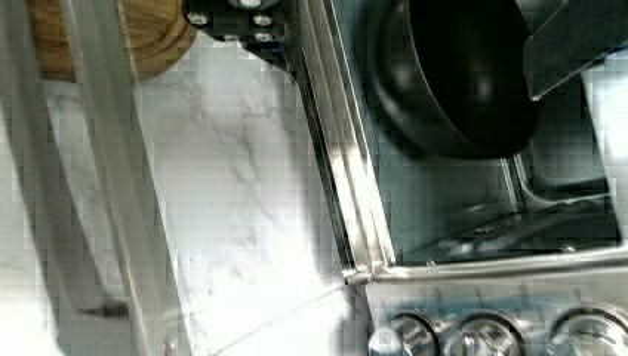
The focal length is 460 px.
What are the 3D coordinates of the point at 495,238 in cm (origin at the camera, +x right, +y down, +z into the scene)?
(11.3, 4.2, 29.7)

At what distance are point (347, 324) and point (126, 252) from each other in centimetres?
20.1

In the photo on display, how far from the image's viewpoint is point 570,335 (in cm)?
21.7

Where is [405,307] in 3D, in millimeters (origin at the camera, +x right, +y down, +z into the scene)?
(53, 85, 290)

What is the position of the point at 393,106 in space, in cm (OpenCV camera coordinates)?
(5.1, -4.7, 32.3)

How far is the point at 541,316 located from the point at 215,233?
0.19 meters

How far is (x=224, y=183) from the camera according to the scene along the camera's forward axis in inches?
11.78

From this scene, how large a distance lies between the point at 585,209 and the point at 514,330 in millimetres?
150

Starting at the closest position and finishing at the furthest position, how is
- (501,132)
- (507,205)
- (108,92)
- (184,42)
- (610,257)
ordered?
(108,92)
(610,257)
(184,42)
(501,132)
(507,205)

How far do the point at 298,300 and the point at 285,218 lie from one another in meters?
0.06

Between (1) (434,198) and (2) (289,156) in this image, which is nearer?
(2) (289,156)

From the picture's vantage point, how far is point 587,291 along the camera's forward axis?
0.724ft

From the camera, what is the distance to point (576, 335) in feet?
0.71

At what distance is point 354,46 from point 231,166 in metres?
0.12

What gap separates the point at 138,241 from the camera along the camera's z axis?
7.24 inches

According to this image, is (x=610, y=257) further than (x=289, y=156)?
No

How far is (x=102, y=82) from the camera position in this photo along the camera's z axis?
0.19 metres

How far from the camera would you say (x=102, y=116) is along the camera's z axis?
0.600 feet

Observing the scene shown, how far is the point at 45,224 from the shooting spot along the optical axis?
0.21 metres

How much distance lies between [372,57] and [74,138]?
198 millimetres

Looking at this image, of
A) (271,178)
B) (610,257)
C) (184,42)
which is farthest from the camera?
(271,178)

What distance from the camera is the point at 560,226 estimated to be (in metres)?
0.30
